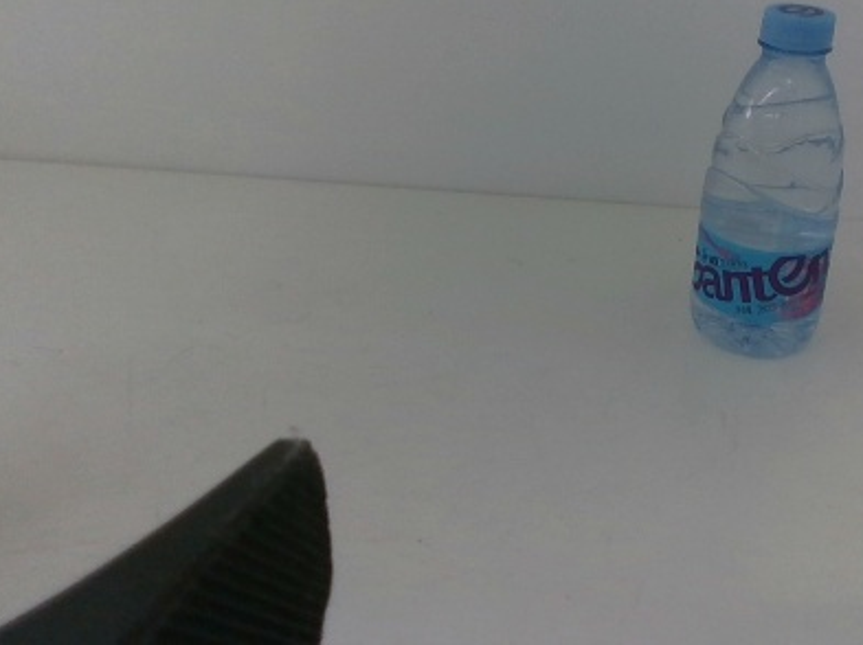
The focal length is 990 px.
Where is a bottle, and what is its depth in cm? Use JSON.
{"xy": [771, 187], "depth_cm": 44.7}
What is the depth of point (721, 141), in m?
0.465
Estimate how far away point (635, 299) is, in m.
0.541
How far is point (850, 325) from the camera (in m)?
0.533
